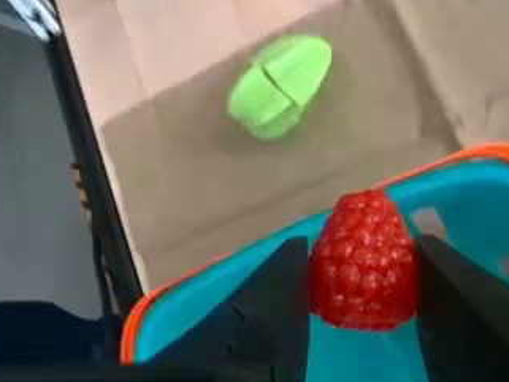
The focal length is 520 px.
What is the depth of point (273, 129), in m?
0.328
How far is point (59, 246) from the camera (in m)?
1.359
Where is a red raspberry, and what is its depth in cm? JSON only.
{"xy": [362, 262], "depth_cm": 9.8}
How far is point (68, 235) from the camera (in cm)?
135.6
